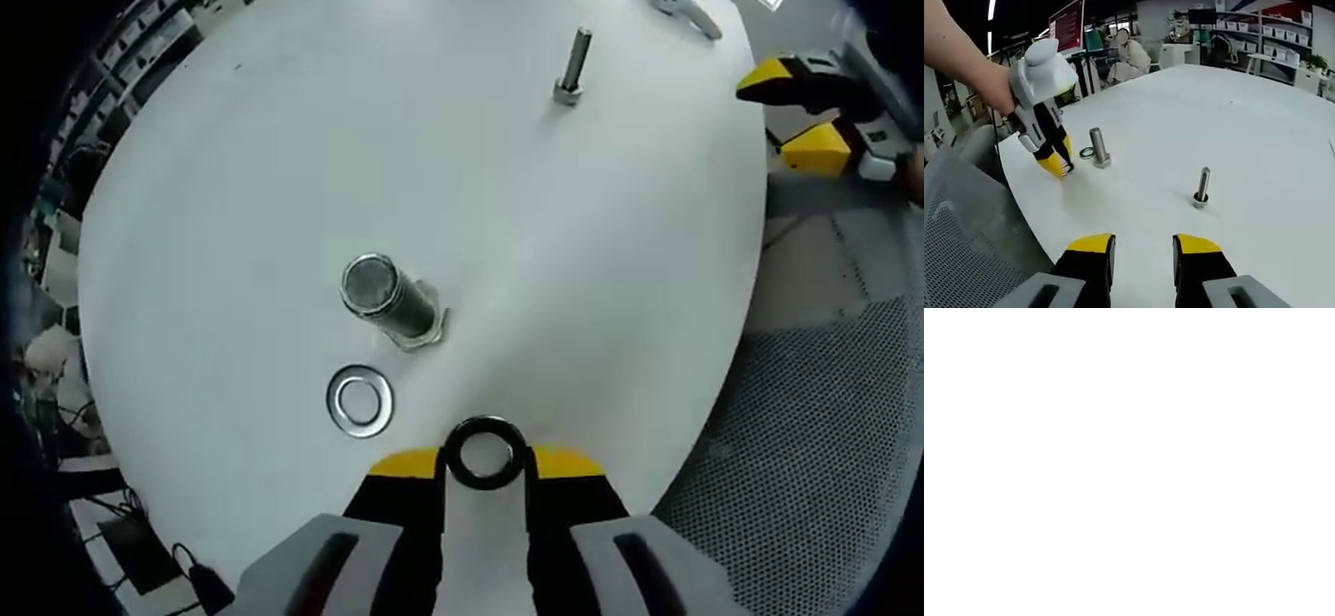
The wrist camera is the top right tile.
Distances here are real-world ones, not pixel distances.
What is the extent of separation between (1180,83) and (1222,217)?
0.622m

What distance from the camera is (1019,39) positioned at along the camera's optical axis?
400.0 cm

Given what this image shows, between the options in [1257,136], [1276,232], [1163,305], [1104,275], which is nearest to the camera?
[1104,275]

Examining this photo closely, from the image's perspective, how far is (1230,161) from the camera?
0.279 metres

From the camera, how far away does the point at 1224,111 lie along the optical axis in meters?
0.434

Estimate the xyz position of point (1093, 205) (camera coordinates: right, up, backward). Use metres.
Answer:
(-0.052, -0.073, -0.248)

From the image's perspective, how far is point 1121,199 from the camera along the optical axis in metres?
0.251

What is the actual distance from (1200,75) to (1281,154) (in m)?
0.649

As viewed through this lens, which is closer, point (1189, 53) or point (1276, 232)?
point (1276, 232)

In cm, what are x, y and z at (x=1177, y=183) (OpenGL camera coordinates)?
(7.0, -4.4, -26.0)

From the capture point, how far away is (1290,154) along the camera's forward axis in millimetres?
262

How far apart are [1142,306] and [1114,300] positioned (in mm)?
29

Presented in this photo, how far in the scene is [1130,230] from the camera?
208 millimetres

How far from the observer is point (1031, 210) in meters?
0.251

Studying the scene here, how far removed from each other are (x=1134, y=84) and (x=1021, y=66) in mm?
628

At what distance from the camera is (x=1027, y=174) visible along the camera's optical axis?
12.95 inches

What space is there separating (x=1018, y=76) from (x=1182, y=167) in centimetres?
27.2

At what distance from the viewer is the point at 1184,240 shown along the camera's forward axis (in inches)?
3.85

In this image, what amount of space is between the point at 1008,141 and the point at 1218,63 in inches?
191.35

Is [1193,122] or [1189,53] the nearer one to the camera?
[1193,122]

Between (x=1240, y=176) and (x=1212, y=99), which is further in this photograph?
(x=1212, y=99)

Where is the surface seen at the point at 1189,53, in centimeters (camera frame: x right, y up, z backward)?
(133.8, 228.4, -356.0)

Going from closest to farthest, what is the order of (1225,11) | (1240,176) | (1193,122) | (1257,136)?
(1240,176)
(1257,136)
(1193,122)
(1225,11)
